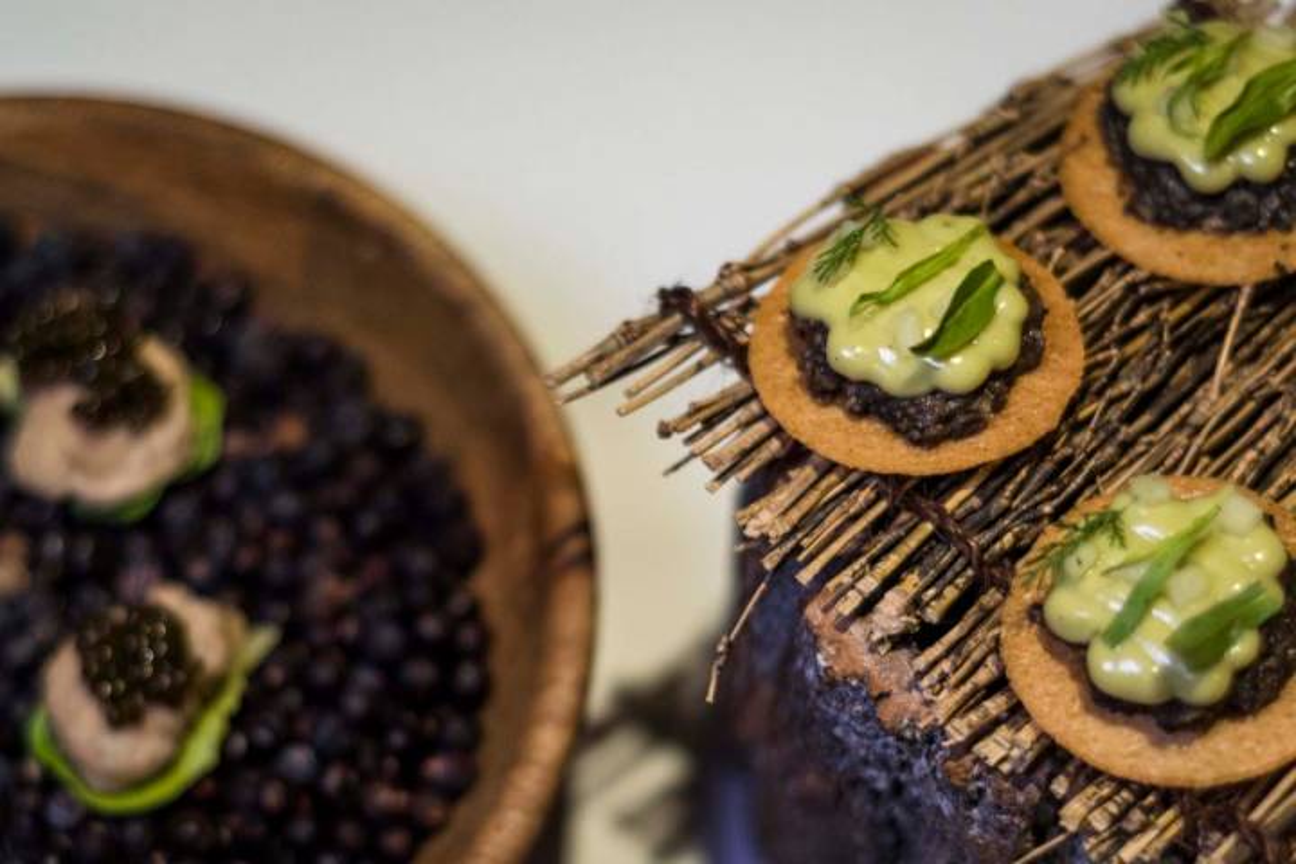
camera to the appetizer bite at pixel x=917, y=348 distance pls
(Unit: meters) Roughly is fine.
0.38 meters
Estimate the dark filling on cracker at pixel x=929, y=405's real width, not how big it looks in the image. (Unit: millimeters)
36 millimeters
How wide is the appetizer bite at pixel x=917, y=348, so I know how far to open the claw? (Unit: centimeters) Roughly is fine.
5 centimeters
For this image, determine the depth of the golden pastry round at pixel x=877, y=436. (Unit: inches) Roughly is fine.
15 inches
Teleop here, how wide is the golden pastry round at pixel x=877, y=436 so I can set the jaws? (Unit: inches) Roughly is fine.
2 inches
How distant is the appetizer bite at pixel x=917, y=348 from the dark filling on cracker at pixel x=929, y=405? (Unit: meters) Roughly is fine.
0.01 meters
